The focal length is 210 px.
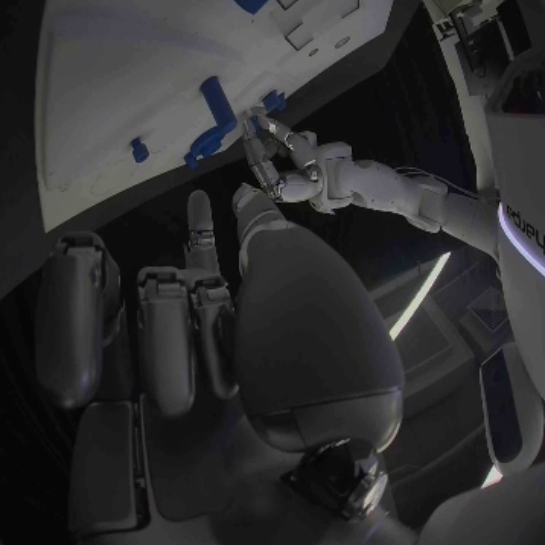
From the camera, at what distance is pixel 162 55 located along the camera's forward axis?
0.078 metres

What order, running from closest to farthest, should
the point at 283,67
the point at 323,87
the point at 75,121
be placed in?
the point at 75,121, the point at 283,67, the point at 323,87

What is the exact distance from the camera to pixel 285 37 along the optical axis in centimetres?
12.0

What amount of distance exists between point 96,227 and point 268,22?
387 millimetres

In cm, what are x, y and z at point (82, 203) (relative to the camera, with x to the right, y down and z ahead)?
(-22.8, -6.3, 17.0)

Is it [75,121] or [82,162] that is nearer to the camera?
[75,121]

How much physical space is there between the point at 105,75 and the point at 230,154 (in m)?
0.494

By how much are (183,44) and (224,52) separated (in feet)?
0.152

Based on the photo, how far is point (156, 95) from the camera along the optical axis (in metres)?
0.104

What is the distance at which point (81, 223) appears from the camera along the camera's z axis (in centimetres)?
21.8

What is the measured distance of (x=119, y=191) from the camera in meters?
0.228

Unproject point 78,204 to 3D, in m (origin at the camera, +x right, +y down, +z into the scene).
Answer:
(-0.230, -0.061, 0.164)

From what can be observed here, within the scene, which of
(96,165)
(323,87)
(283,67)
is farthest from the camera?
(323,87)

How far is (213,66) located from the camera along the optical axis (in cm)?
11.8

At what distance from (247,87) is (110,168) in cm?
18.1

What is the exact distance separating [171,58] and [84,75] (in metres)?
0.054

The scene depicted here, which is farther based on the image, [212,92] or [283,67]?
[283,67]

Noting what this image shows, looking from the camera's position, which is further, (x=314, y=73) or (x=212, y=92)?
(x=314, y=73)

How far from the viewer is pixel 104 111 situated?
8.0 centimetres

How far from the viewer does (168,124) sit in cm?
15.0

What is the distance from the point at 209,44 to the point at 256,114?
0.219 metres

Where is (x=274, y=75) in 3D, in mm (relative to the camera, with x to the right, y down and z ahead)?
(9, -204, 216)

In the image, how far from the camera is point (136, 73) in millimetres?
76
